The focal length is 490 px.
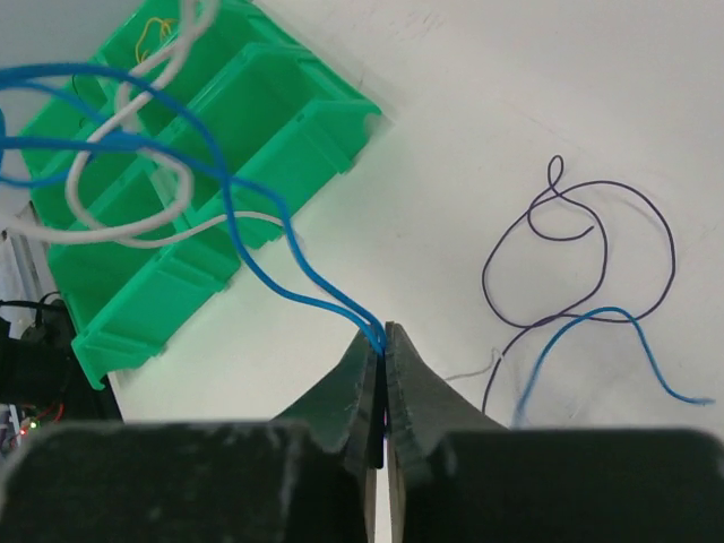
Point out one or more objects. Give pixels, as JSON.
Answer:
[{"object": "white cable", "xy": [71, 198]}, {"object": "purple cable", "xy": [671, 242]}, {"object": "blue cable", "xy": [296, 298]}]

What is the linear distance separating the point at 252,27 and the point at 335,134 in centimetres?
20.6

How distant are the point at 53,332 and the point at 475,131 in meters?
0.498

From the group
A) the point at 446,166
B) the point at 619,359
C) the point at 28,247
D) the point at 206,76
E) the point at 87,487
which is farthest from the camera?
the point at 28,247

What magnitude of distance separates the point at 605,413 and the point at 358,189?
0.267 metres

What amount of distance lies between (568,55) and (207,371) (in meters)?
0.409

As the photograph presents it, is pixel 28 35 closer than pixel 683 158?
No

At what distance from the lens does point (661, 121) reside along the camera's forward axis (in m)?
0.335

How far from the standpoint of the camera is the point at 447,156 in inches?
16.05

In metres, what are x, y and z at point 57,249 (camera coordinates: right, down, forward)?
(-0.296, -0.021, 0.487)

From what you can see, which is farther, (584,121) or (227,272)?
(227,272)

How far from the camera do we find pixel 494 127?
1.304 ft

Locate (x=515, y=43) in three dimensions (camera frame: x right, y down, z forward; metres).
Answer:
(0.134, -0.198, 0.418)

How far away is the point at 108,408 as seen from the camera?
0.484 meters

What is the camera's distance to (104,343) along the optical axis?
0.428m

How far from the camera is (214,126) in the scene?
0.470 metres

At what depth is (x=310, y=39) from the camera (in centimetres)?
55.0

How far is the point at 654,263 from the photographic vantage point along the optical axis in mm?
305
